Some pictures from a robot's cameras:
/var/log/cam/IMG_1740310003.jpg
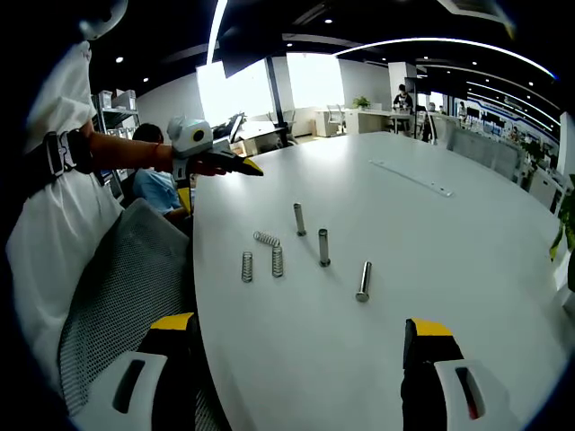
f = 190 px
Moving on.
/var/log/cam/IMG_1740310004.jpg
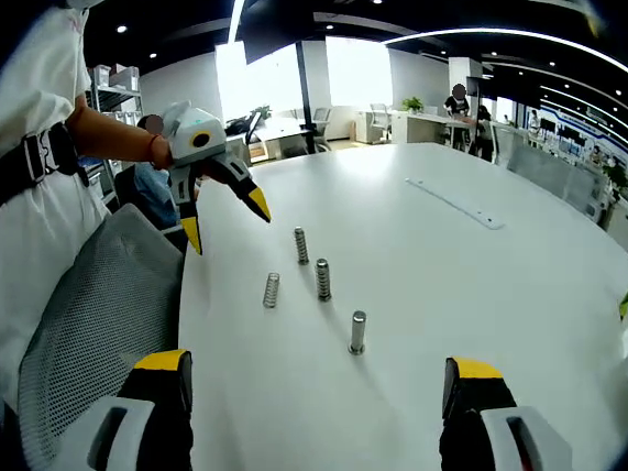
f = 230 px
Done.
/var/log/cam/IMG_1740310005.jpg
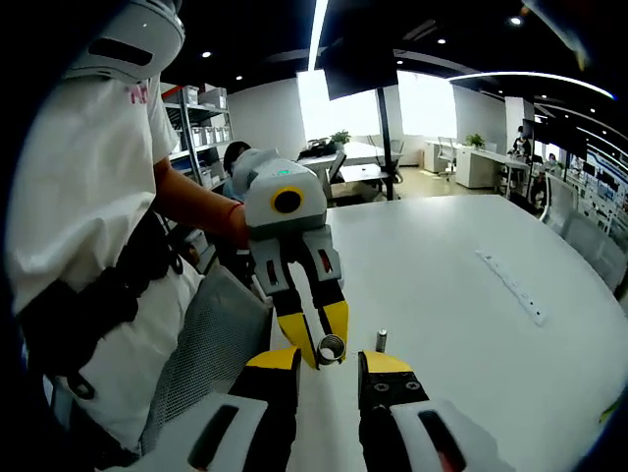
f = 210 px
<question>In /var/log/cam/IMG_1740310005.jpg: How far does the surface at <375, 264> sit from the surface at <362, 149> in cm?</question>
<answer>258.0</answer>
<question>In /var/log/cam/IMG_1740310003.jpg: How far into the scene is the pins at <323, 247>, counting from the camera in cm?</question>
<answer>24.8</answer>
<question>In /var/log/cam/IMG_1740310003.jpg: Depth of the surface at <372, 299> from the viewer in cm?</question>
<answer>21.0</answer>
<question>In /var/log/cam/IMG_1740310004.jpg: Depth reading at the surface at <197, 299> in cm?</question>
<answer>29.5</answer>
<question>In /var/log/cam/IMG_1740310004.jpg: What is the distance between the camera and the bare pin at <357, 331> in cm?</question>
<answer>19.3</answer>
